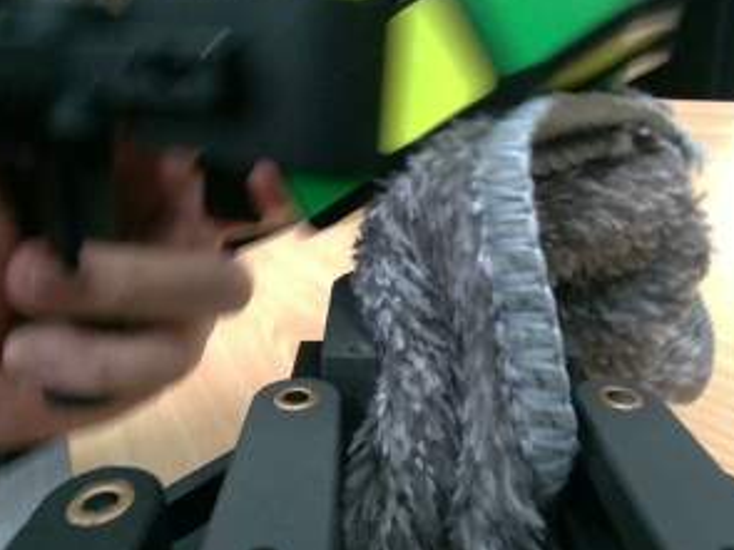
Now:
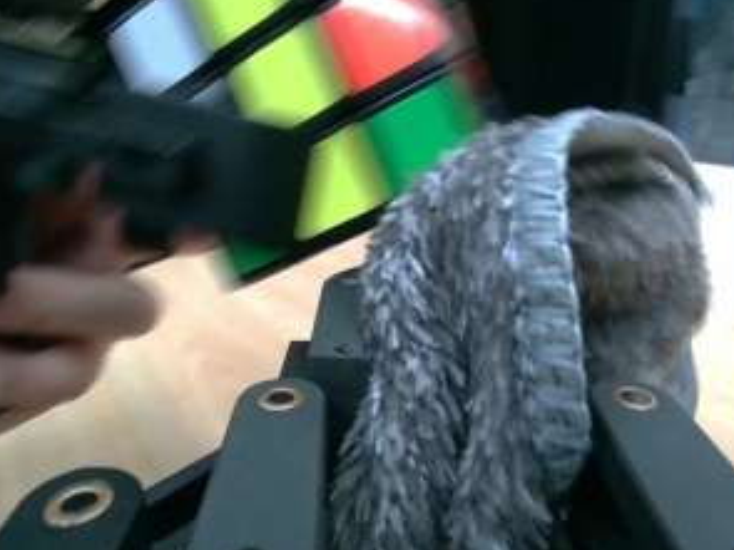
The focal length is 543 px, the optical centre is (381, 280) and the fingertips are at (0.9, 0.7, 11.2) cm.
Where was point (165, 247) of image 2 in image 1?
[253, 214]
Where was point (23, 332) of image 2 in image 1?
[118, 315]
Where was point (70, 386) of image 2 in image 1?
[172, 372]
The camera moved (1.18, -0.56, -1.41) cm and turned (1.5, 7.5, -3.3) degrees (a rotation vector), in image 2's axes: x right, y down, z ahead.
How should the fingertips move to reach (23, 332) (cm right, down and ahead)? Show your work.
Same point in image 1: (118, 315)
Lens distortion: small
Corrected for the turn = (118, 315) rotated by (-1.5, -7.5, 3.3) degrees = (21, 314)
Shift in y = 314 - 332 = -18 px
Pixels from centre = 314 - 280 = 34 px
Depth = (focal length * move down - pixels from centre * move ahead) / shift = (543 * (-0.56) - 34 * (-1.41)) / (-18) = (-304.08 - (-47.94)) / (-18) = -256.14 / (-18) = 14.2 cm
Right of the camera = (x - centre x) * depth / focal length = (23 - 381) * 14.2 / 543 = -9.4 cm
Down from the camera = (y - centre y) * depth / focal length = (332 - 280) * 14.2 / 543 = 1.4 cm
From the fingertips = (right, down, depth) - fingertips = (-9.4, 1.4, 14.2) - (0.9, 0.7, 11.2) = (-10.3, 0.7, 3.0) cm
If I closed now, would that point be between the fingertips? no
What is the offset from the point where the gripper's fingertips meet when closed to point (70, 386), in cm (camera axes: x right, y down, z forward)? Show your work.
Same point in image 1: (172, 372)
Lens distortion: small
Corrected for the turn = (172, 372) rotated by (-1.5, -7.5, 3.3) degrees = (78, 378)
Shift in x = 78 - 70 = 8 px, too small to triangulate
Depth ≈ 16.2 cm
Right of the camera = (x - centre x) * depth / focal length = (70 - 381) * 16.2 / 543 = -9.3 cm
Down from the camera = (y - centre y) * depth / focal length = (386 - 280) * 16.2 / 543 = 3.2 cm
From the fingertips = (right, down, depth) - fingertips = (-9.3, 3.2, 16.2) - (0.9, 0.7, 11.2) = (-10.2, 2.5, 5.0) cm
If I closed now, would that point be between the fingertips? no
